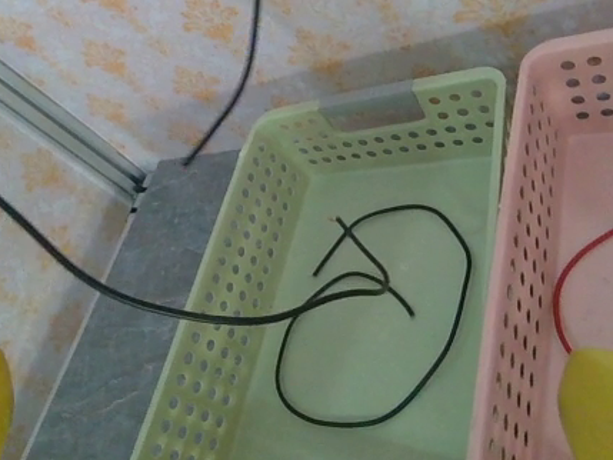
Would the fingers be to the left of the green basket seen at (x=219, y=446) in this picture? Return a boolean. False
To increase the distance from the green basket seen at (x=219, y=446), which vertical direction in the image should the gripper take? Up
Does a forward translation of 10 inches carry the gripper's fingertips past the point level with the green basket seen at (x=219, y=446)? Return a boolean. True
